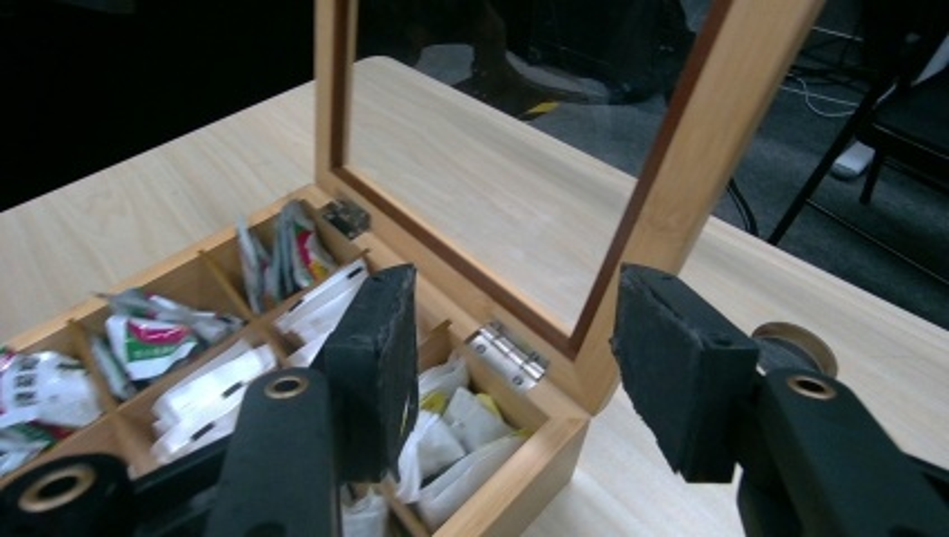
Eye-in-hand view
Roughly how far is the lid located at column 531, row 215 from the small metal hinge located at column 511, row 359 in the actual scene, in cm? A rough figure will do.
About 7 cm
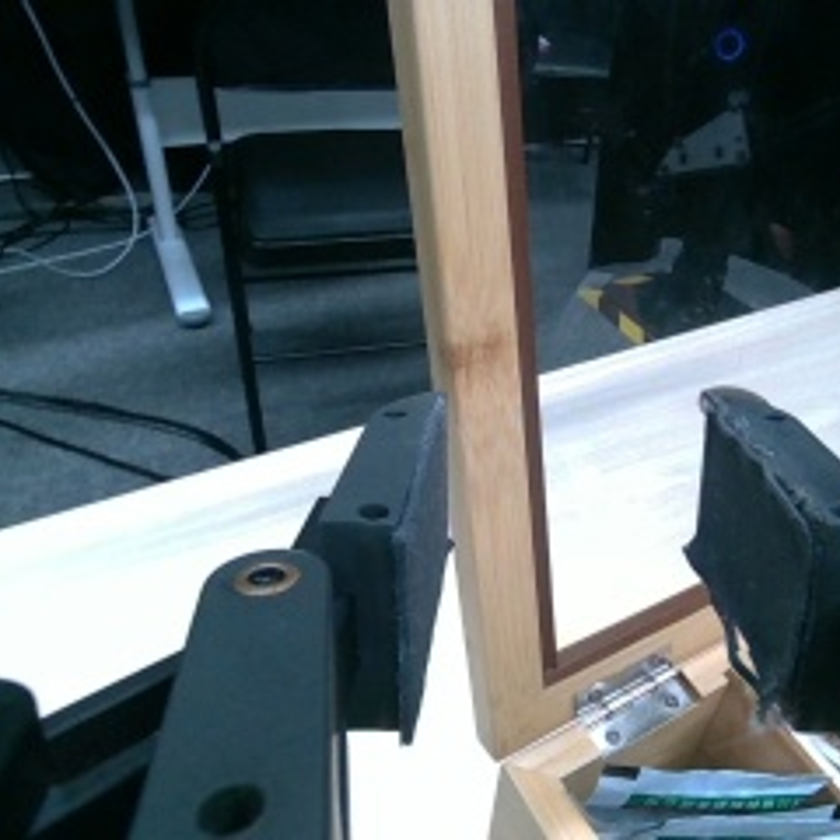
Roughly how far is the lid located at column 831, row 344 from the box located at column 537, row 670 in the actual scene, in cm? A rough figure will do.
About 15 cm
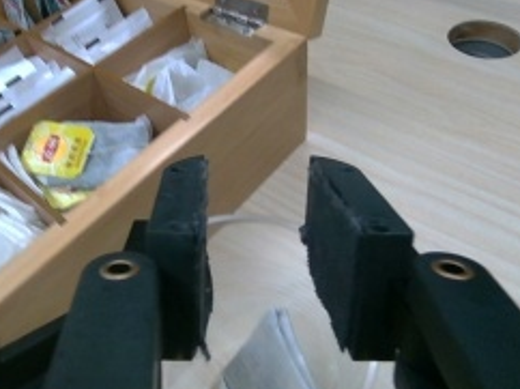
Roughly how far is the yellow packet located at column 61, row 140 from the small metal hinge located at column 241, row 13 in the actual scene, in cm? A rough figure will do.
About 12 cm
